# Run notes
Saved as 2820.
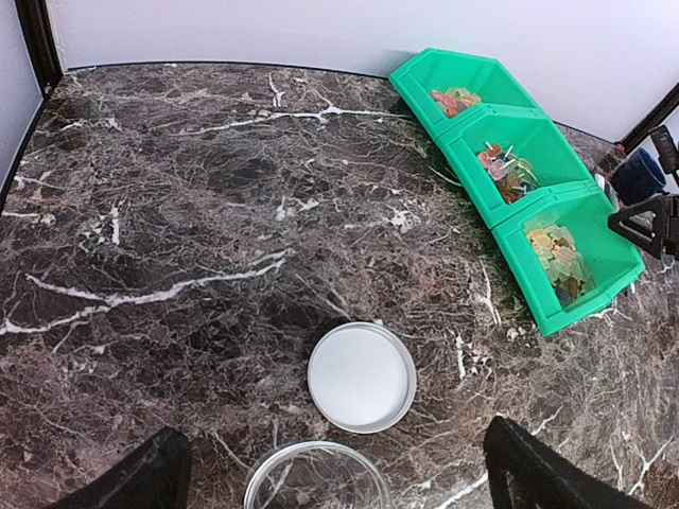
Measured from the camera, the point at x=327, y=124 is 396 mm away.
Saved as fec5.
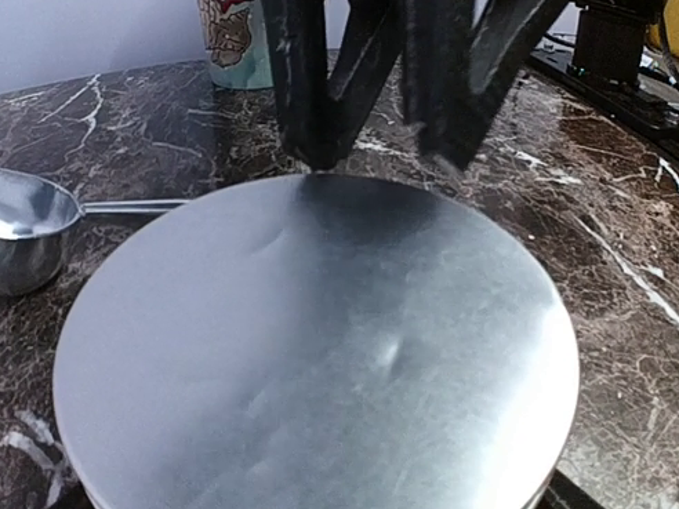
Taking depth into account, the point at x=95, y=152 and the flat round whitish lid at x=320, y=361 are 243 mm apart.
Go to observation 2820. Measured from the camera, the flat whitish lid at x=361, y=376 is 266 mm away.
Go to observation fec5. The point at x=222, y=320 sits 73 mm from the camera.
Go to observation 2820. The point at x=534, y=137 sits 418 mm from the camera.
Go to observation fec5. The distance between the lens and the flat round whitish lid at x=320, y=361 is 68 mm.
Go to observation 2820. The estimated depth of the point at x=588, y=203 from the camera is 376 mm.
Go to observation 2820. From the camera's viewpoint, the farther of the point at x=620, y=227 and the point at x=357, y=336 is the point at x=620, y=227.
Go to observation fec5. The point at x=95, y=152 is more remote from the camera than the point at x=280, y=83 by 160 mm.
